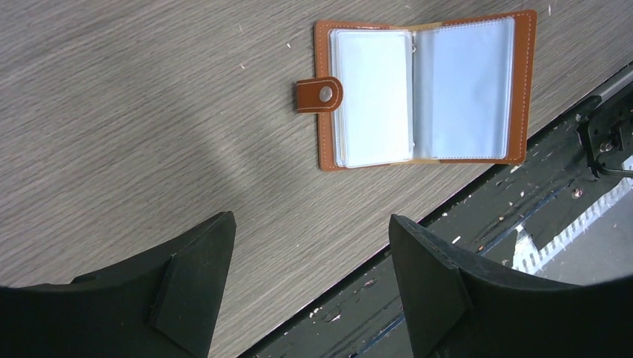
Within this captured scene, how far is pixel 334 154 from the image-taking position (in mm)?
231

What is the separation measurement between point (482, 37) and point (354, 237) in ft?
0.56

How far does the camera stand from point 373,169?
0.25 metres

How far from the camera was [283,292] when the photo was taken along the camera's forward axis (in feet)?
0.79

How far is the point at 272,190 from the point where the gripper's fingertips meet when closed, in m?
0.08

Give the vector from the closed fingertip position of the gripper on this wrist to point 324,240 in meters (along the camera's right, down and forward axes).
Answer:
(0.009, 0.028, 0.097)

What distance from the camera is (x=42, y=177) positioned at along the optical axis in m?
0.18

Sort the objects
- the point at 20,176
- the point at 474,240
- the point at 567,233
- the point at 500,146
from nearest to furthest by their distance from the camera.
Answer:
the point at 20,176
the point at 500,146
the point at 474,240
the point at 567,233

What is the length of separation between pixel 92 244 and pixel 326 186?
15.4 cm

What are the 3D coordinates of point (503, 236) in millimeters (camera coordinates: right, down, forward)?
(181, 55, 309)

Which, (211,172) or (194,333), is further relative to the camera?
(211,172)

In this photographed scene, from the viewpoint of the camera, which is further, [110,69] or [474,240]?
[474,240]

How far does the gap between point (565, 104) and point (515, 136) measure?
0.477ft

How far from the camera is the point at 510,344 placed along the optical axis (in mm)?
60

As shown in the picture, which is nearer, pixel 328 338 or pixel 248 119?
pixel 248 119

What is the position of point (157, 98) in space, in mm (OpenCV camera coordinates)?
(-96, -49, 193)

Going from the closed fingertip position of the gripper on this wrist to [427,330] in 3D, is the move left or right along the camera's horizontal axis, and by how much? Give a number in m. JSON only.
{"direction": "right", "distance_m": 0.038}

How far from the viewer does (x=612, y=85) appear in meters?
0.34

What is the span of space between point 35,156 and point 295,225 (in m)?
0.16

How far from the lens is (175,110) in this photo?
19.7cm

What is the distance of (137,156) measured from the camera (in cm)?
19.4

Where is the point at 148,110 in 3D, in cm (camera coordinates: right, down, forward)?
(-10.1, -4.2, 19.2)

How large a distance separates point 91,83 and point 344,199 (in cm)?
17.7

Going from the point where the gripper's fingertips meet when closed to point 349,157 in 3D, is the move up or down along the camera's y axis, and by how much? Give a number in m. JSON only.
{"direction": "up", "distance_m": 0.034}

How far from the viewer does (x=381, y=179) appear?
10.09 inches

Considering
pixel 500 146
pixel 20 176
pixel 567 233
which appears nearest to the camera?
pixel 20 176
